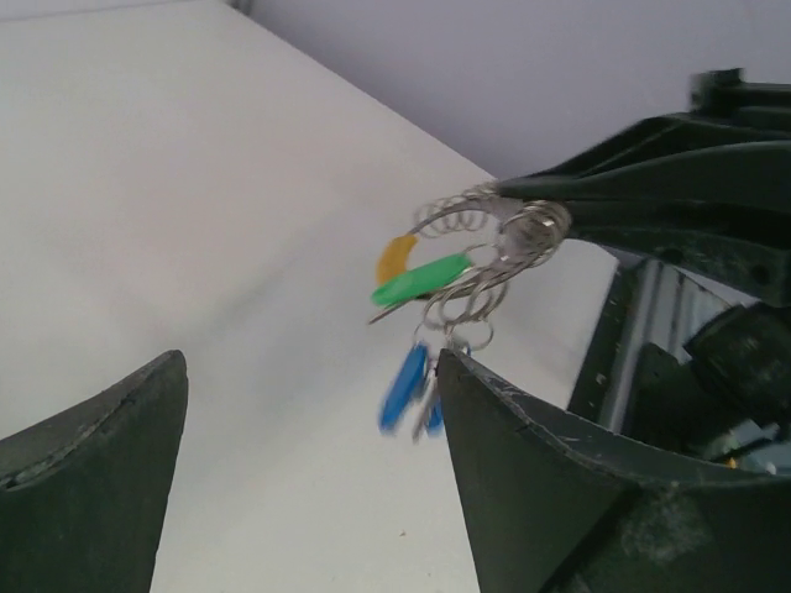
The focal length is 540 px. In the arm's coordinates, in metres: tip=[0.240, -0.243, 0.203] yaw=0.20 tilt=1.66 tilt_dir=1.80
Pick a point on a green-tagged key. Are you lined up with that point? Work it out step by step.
Green-tagged key: pixel (425, 278)
Where the gripper would land, going straight down: (200, 579)
Offset right in the picture ≈ 0.054 m
Offset up in the picture ≈ 0.069 m
Picture right, in the arm's axes = (cos(yaw), sin(yaw)) = (cos(0.20), sin(0.20)) = (0.980, 0.199)
Picture up, in the arm's axes = (-sin(yaw), cos(yaw)) = (-0.199, 0.980)
Move = offset right * picture right + offset up * picture up = 0.054 * (0.980, 0.199) + 0.069 * (-0.199, 0.980) = (0.039, 0.078) m
New position = tip + move = (0.240, -0.243) + (0.039, 0.078) = (0.279, -0.165) m
Distance to move = sqrt(0.039^2 + 0.078^2) = 0.087 m
Lined up (within 0.02 m)? 0.087 >= 0.02, so no
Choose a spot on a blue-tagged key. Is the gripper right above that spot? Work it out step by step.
Blue-tagged key: pixel (412, 377)
Where the gripper would land, going straight down: (200, 579)
Offset right in the picture ≈ 0.070 m
Offset up in the picture ≈ 0.058 m
Picture right, in the arm's axes = (cos(yaw), sin(yaw)) = (cos(0.20), sin(0.20)) = (0.980, 0.199)
Picture up, in the arm's axes = (-sin(yaw), cos(yaw)) = (-0.199, 0.980)
Move = offset right * picture right + offset up * picture up = 0.070 * (0.980, 0.199) + 0.058 * (-0.199, 0.980) = (0.057, 0.071) m
New position = tip + move = (0.240, -0.243) + (0.057, 0.071) = (0.297, -0.172) m
Distance to move = sqrt(0.057^2 + 0.071^2) = 0.091 m
Lined up (within 0.02 m)? 0.091 >= 0.02, so no
